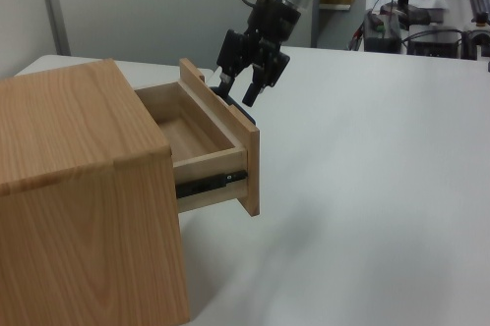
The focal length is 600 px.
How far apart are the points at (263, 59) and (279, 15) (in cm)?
8.2
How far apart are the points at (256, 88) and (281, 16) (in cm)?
13.7
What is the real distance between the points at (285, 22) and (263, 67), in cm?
9.8
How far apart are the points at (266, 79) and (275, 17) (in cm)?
11.6
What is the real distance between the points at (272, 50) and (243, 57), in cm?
4.9
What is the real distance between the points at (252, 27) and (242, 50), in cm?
4.1
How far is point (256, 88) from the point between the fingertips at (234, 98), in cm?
4.4
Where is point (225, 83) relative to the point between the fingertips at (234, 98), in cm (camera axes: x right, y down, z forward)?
-1.7, -1.7, -4.1
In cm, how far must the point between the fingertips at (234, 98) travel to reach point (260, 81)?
5.5
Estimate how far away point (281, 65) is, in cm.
102.9
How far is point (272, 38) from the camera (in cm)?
98.0
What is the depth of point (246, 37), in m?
0.96
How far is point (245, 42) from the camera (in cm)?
97.3
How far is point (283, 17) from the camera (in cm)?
94.0
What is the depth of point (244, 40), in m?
0.96
